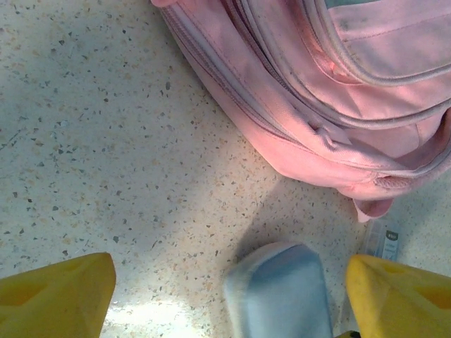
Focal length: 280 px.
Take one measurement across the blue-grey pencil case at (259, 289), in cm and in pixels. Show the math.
Physical span ≈ 8.0 cm
Endpoints: (223, 289), (326, 289)
Span in pixels = 326 - 223 = 103 px
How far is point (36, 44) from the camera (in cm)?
14.9
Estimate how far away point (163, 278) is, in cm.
18.5
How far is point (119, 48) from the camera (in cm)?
16.9
